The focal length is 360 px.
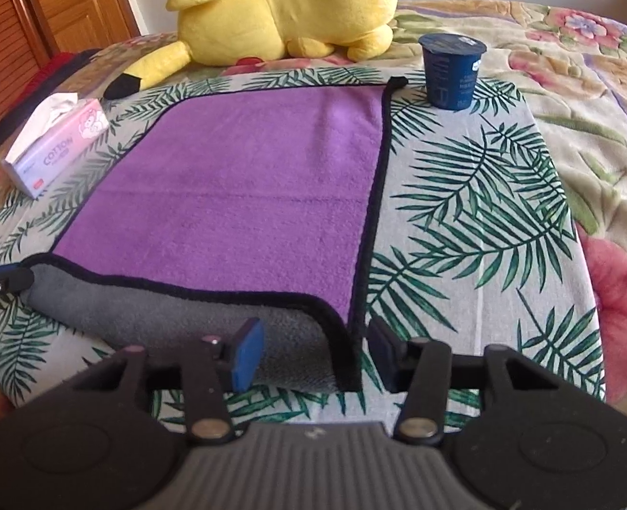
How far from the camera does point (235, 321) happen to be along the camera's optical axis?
0.582 feet

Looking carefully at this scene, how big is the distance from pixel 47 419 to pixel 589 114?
0.52 m

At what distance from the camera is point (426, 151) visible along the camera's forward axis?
0.892 feet

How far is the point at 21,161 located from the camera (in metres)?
0.31

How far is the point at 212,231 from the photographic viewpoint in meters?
0.25

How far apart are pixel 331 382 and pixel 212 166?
22.1cm

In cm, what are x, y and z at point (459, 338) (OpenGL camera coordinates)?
(7.7, -4.5, -17.4)

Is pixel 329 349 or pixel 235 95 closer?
pixel 329 349

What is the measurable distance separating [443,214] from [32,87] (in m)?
0.97

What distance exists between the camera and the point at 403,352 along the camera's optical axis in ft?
0.31

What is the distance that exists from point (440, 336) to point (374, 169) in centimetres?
13.8

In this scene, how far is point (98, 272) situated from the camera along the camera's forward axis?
0.24 m

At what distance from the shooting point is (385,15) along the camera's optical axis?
42.5 cm

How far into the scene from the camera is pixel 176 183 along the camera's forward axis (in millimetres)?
292

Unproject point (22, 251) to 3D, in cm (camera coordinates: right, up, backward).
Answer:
(-30.1, 0.0, -27.4)

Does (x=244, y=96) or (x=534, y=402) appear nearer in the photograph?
(x=534, y=402)

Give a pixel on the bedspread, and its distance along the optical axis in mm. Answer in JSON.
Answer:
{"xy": [467, 214], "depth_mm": 226}

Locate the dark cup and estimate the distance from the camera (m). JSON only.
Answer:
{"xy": [452, 69], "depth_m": 0.275}
